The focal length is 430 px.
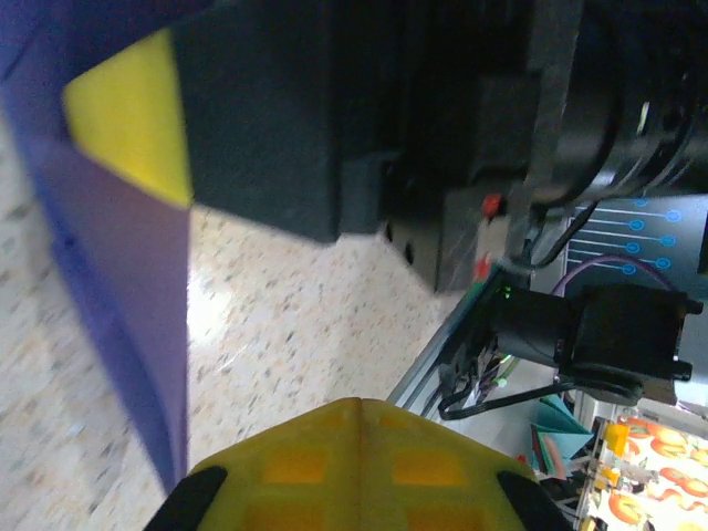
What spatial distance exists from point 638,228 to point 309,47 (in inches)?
24.69

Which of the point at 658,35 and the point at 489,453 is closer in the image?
the point at 489,453

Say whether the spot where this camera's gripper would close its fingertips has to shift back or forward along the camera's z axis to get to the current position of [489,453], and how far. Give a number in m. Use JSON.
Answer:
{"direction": "back", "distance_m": 0.026}

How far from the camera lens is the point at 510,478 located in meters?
0.060

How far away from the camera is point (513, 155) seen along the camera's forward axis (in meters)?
0.080

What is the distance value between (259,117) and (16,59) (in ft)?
0.198

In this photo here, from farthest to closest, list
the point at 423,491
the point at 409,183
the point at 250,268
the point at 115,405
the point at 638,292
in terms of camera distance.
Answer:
1. the point at 638,292
2. the point at 250,268
3. the point at 115,405
4. the point at 409,183
5. the point at 423,491

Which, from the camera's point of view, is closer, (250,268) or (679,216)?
(250,268)

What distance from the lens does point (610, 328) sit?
315 mm

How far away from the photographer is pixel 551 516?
0.053m

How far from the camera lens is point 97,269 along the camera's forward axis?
0.392 ft

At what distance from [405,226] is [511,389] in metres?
0.475

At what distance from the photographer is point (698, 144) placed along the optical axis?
11.5cm

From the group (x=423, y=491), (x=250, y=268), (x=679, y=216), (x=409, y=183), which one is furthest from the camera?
(x=679, y=216)

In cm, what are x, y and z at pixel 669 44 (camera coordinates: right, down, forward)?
(8.0, -5.6, 10.9)

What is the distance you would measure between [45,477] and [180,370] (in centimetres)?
4.5

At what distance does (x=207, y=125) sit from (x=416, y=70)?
0.047 meters

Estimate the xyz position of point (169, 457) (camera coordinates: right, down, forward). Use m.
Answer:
(-0.065, 0.067, 0.150)

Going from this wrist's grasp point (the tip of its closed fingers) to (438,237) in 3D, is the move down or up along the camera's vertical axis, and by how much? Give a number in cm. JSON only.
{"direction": "up", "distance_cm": 4.0}

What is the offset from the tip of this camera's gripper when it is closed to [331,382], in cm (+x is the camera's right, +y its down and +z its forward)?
(-1.3, 2.6, 12.9)

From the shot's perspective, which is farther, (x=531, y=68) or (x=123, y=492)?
(x=123, y=492)

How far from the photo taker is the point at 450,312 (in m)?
0.334

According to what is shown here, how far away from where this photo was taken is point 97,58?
0.110 meters

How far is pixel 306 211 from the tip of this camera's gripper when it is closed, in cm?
4.8

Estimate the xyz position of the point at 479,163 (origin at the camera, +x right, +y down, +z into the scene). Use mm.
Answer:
(23, -19, 79)

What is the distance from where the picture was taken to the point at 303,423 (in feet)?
0.254
